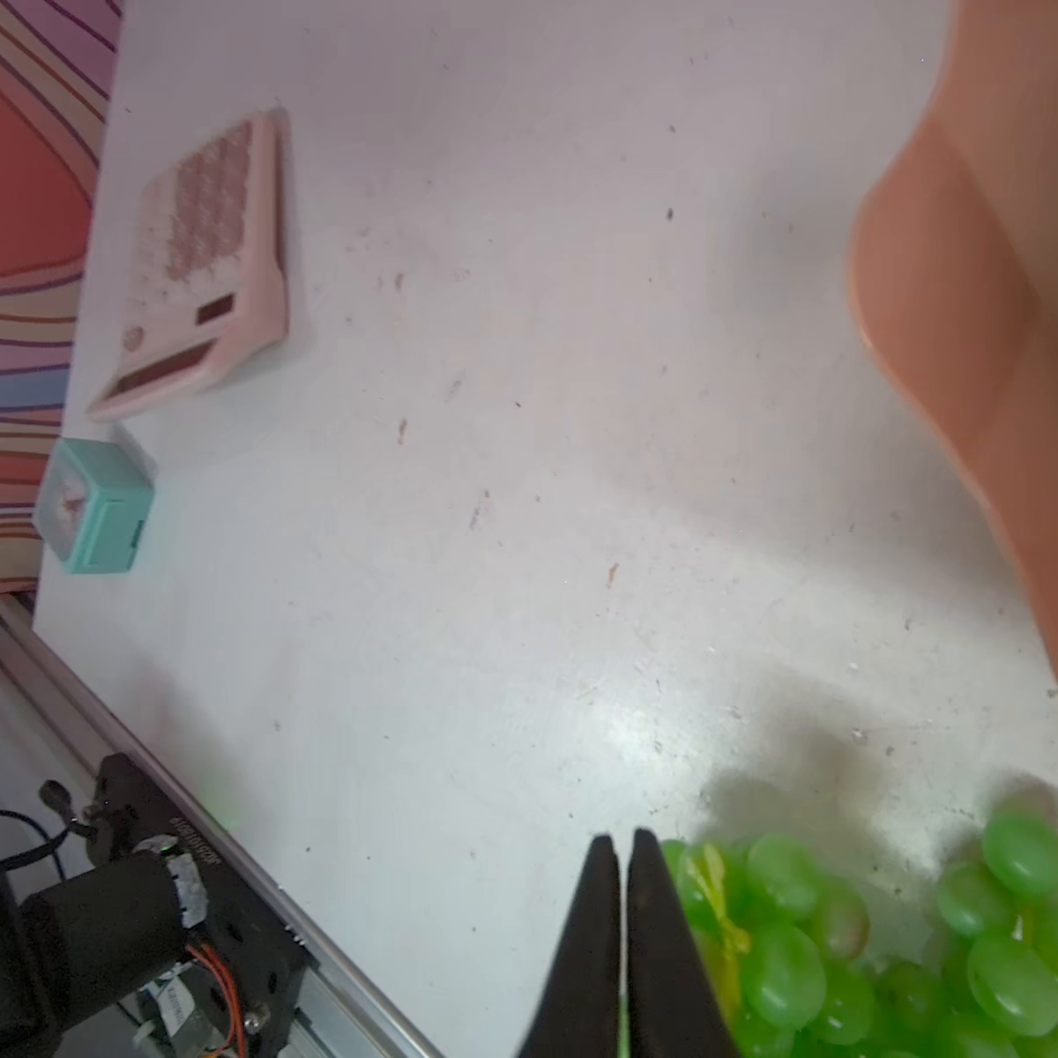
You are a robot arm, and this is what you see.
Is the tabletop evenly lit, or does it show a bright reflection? It shows a bright reflection.
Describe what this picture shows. A robot gripper hovers over a scuffed white table holding green grapes, a pink calculator, a small teal clock and part of a peach-coloured object, with some machinery beside the table.
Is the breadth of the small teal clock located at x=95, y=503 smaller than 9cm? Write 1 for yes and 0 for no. 1
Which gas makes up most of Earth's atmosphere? Nitrogen
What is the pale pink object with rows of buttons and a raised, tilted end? It is a desk calculator.
